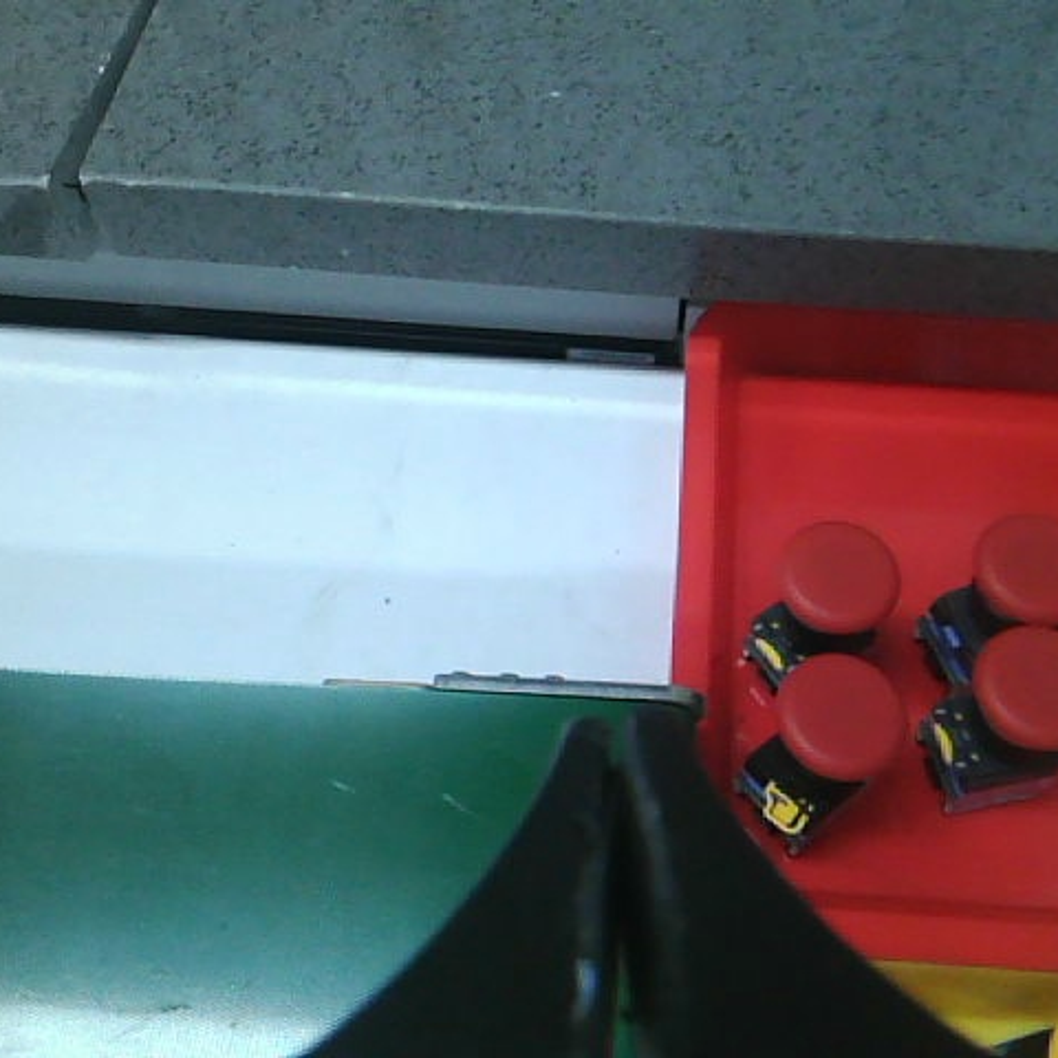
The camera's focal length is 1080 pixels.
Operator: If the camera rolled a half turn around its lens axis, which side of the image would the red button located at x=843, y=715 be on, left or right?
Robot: left
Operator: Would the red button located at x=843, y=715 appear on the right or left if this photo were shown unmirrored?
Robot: right
